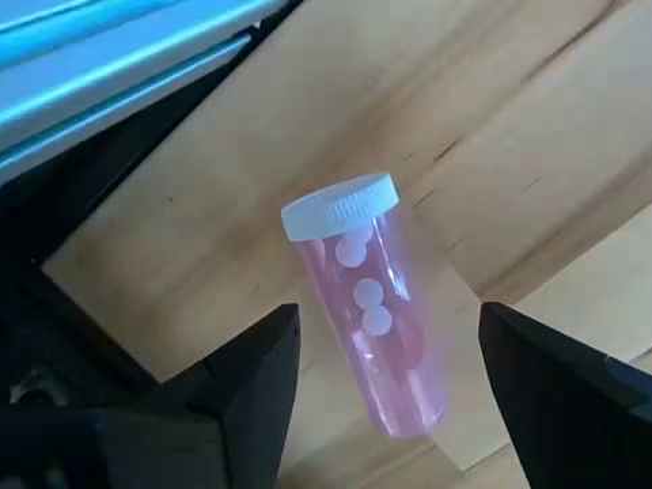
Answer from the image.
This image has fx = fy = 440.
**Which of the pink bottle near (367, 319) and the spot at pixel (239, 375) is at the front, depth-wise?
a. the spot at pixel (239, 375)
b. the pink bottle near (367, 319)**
a.

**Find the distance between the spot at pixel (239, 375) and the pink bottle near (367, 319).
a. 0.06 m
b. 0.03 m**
a.

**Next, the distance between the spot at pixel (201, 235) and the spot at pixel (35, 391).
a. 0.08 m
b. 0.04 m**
a.

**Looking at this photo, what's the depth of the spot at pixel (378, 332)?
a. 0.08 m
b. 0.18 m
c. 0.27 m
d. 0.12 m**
d.

